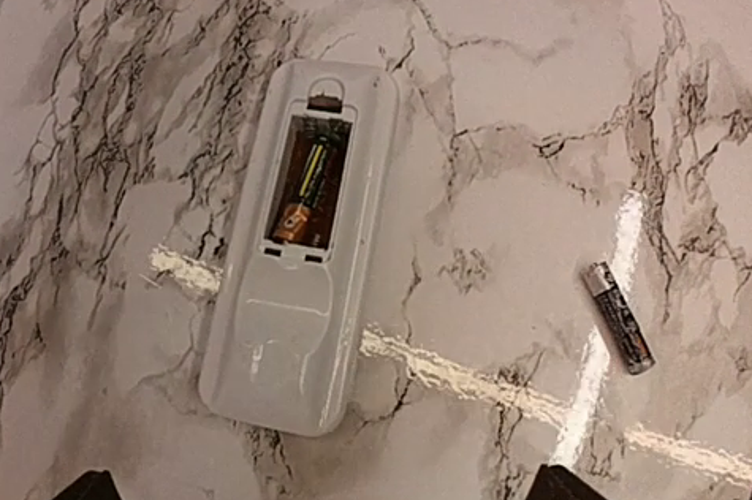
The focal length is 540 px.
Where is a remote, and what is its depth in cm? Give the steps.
Position in the image: (301, 252)
Opposite edges: (232, 227), (370, 258)
Size in the image = sqrt((370 - 232)^2 + (258 - 227)^2) = 141 px
Real size: about 4.8 cm
Distance = focal length * real size / size in the image = 540 * 4.8 / 141 = 18.4 cm
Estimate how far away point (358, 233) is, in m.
0.171
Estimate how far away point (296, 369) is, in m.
0.161
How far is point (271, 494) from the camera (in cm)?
16.9
